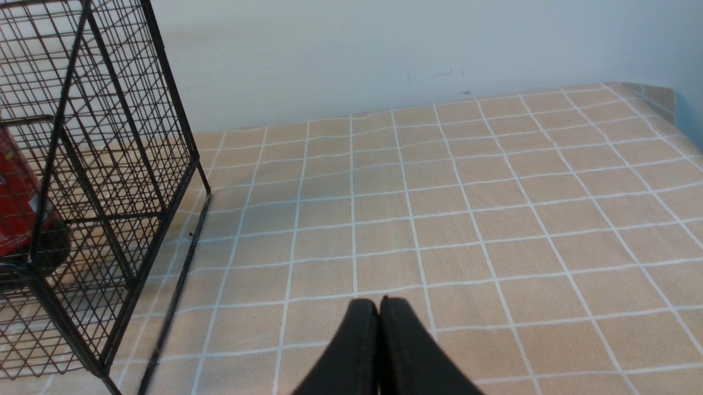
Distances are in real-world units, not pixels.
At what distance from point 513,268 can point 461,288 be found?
0.04m

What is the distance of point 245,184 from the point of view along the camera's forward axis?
0.50m

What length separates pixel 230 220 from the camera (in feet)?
1.48

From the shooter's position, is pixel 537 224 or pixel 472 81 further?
pixel 472 81

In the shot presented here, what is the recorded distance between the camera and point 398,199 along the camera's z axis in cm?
44.6

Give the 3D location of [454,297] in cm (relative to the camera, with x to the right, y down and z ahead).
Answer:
(6.4, 6.3, 34.5)

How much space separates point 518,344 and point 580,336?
0.04m

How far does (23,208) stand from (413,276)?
28.1cm

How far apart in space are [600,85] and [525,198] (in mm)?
241

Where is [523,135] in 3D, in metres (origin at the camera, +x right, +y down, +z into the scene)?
(0.164, -0.073, 0.507)

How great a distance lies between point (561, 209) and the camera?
0.41 meters

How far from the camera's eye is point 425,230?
40.6 centimetres

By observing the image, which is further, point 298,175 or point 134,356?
point 298,175

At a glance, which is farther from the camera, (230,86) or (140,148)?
(230,86)

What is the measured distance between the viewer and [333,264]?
1.270 ft

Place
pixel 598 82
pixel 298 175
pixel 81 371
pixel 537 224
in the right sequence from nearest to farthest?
pixel 81 371 → pixel 537 224 → pixel 298 175 → pixel 598 82

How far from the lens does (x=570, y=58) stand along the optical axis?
1.891 feet

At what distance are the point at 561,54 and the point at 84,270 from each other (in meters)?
0.54

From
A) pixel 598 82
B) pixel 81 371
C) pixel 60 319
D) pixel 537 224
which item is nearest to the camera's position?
pixel 60 319

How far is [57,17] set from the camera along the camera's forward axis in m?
0.52

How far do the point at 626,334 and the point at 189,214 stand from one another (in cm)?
36.8

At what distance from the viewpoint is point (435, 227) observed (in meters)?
0.41

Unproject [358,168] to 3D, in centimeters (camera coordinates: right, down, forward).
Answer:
(-0.4, -3.8, 49.7)
